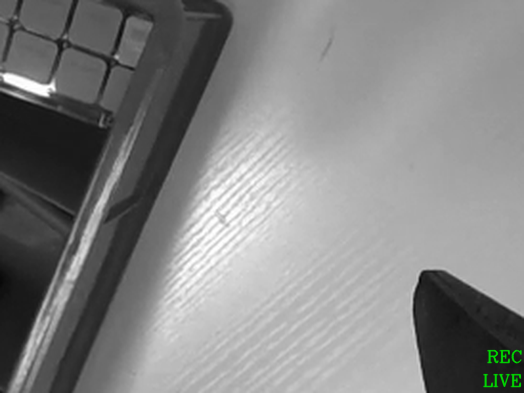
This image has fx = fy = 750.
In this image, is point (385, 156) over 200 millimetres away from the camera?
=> yes
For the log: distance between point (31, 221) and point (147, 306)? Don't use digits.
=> sixty-six millimetres
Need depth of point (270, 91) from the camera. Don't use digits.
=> three hundred twelve millimetres
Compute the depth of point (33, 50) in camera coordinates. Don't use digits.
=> three hundred millimetres
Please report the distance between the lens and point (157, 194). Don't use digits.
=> three hundred twenty-nine millimetres
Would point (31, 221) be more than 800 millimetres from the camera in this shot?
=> no
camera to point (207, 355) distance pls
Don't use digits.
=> three hundred forty-four millimetres
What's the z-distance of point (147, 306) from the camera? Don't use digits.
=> three hundred forty-four millimetres
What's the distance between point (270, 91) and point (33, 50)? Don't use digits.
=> ninety-eight millimetres
